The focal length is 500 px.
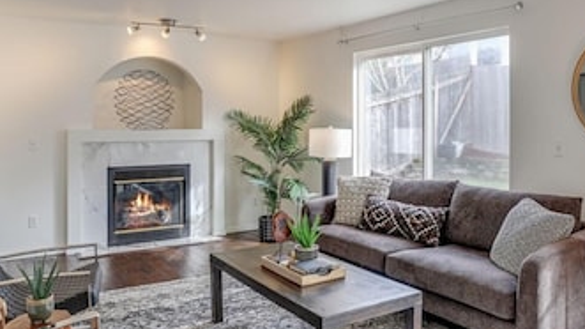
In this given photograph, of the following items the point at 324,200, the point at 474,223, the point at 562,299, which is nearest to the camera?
the point at 562,299

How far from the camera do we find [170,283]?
421 centimetres

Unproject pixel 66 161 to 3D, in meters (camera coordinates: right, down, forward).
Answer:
(-2.33, -0.04, 5.16)

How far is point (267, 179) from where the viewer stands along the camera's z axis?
5.78 meters

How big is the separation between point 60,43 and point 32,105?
0.69 m

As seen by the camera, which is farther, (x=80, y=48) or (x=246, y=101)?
(x=246, y=101)

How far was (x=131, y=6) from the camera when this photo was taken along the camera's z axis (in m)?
4.45

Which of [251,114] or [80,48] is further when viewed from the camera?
[251,114]

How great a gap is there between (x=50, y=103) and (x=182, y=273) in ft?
7.29

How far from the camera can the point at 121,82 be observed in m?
5.73

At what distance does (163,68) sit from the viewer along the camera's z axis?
601 cm

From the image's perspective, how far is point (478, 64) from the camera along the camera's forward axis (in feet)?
13.5

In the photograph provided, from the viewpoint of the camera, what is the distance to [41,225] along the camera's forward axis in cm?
508

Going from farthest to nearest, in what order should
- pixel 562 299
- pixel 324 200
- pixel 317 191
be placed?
pixel 317 191 → pixel 324 200 → pixel 562 299

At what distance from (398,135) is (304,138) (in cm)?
137

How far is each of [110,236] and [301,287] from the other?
133 inches

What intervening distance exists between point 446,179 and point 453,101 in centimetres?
69

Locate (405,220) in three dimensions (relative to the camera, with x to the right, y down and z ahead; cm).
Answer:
(87, 42, 386)

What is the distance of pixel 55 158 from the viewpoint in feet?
16.8

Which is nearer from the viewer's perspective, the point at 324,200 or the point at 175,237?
the point at 324,200

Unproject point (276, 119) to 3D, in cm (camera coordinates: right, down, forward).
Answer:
(-21, -60, 649)

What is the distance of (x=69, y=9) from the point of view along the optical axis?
4.53 meters

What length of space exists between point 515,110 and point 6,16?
184 inches
